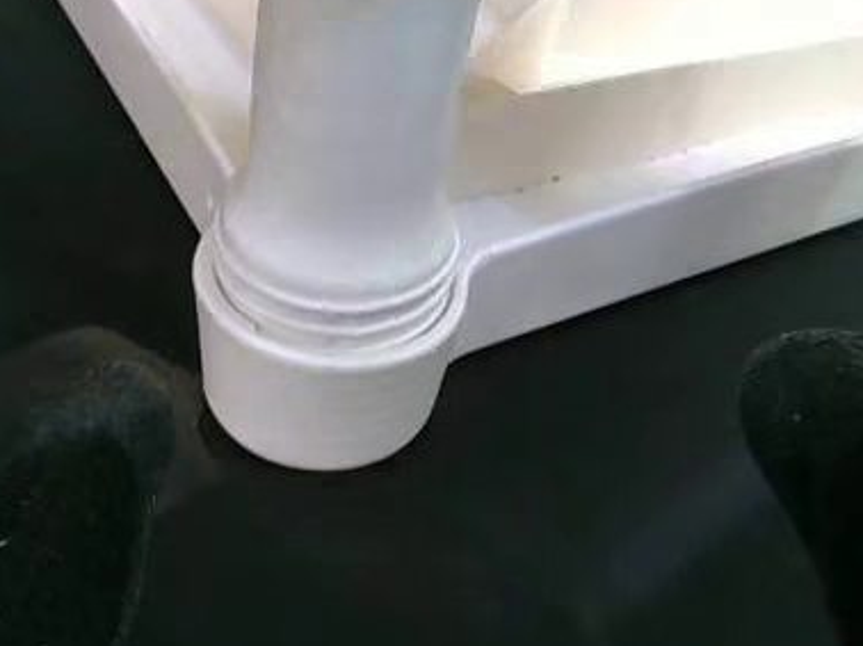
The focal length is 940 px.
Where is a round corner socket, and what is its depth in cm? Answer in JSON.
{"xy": [307, 407], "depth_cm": 18.4}
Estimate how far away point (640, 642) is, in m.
0.179
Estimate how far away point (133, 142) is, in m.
0.272
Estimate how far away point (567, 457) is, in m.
0.212
